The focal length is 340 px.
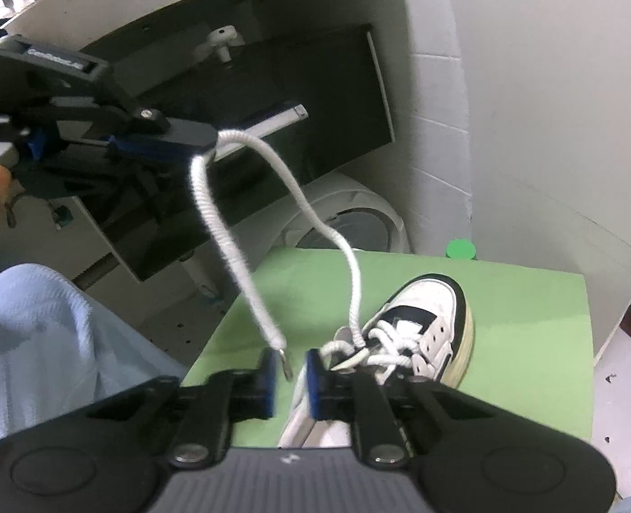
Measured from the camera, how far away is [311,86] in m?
0.406

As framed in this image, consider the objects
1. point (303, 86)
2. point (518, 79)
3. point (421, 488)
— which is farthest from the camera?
point (303, 86)

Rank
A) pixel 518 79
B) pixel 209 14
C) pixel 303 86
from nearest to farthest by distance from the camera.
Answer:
pixel 518 79, pixel 303 86, pixel 209 14

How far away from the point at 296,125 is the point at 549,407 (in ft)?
1.439

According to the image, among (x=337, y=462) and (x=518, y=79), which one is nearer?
(x=337, y=462)

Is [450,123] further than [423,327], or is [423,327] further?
[450,123]

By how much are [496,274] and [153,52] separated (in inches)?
32.04

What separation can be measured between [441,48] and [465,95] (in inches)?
2.67

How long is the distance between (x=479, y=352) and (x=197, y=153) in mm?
305

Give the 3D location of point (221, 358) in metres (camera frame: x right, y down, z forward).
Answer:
(-0.114, 0.124, 0.383)

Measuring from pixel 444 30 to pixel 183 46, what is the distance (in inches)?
24.10

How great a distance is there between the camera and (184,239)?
0.425 meters

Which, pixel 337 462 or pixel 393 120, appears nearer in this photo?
pixel 337 462

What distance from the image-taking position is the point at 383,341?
9.14 inches

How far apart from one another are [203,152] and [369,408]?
151 mm

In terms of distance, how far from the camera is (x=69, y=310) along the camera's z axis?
255mm

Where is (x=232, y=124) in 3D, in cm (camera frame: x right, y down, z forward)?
(-9.9, -16.1, 37.7)

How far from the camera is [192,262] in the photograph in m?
0.831

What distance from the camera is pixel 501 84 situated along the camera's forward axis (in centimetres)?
30.3

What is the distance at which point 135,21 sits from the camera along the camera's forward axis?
0.215 m

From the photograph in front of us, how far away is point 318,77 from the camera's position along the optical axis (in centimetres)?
40.6

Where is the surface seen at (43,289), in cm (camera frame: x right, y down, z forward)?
(-25.5, 2.7, 23.8)

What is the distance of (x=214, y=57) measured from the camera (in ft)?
1.357
